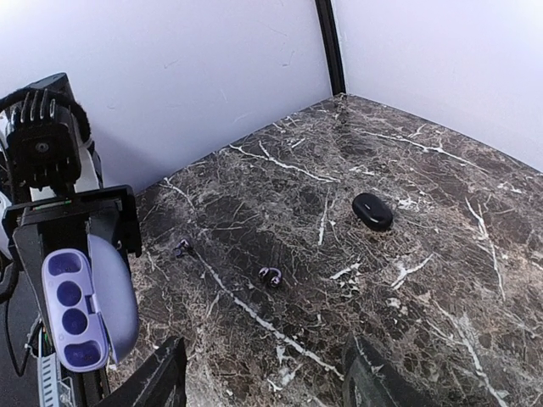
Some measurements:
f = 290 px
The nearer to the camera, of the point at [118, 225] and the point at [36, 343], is the point at [118, 225].
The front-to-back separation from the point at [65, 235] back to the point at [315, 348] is 105 millimeters.
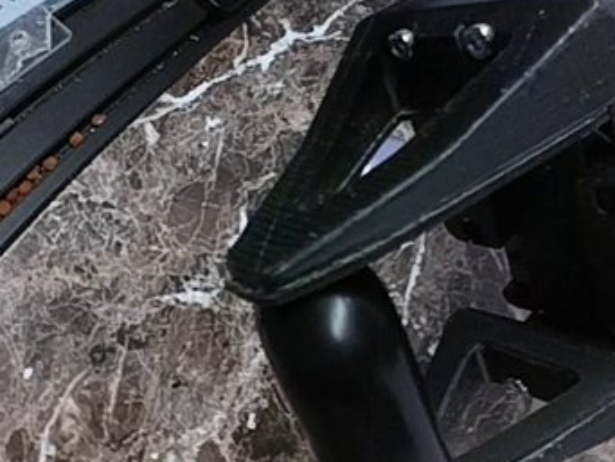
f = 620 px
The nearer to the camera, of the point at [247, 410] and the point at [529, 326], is the point at [529, 326].
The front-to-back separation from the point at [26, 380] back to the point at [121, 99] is 97 millimeters.
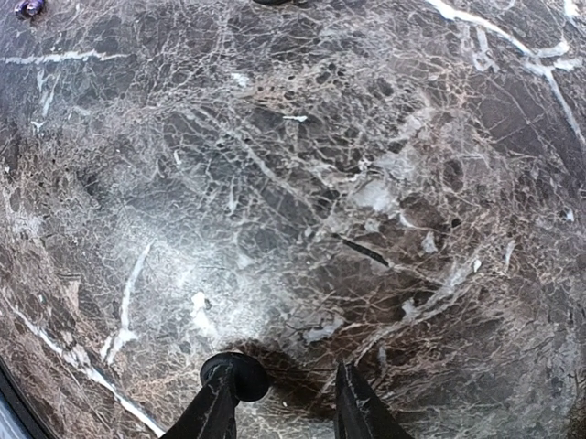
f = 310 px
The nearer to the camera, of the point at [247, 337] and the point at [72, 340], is the point at [247, 337].
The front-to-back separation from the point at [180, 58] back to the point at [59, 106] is 21 millimeters.
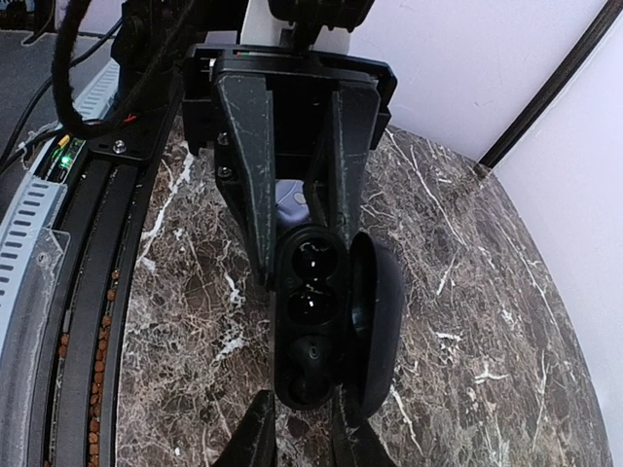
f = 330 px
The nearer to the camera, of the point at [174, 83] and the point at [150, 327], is the point at [150, 327].
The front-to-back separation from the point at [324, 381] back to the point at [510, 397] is 207 millimeters.
